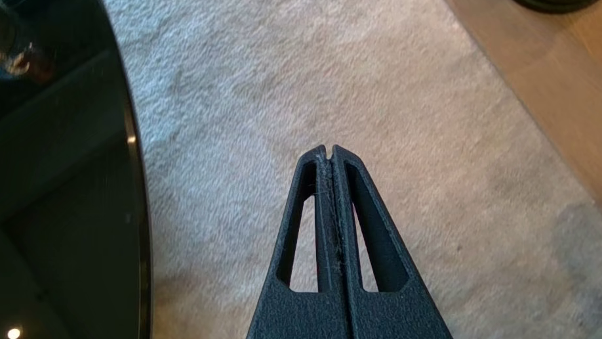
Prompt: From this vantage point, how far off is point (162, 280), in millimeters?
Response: About 636 millimeters

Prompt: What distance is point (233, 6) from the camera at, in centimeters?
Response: About 69.6 centimeters

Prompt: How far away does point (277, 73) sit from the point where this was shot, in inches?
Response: About 26.9 inches

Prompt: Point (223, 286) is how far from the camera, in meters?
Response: About 0.639 meters

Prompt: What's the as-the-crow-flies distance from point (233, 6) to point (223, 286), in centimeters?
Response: About 44.4 centimeters

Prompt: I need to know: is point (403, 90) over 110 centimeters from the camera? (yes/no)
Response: No

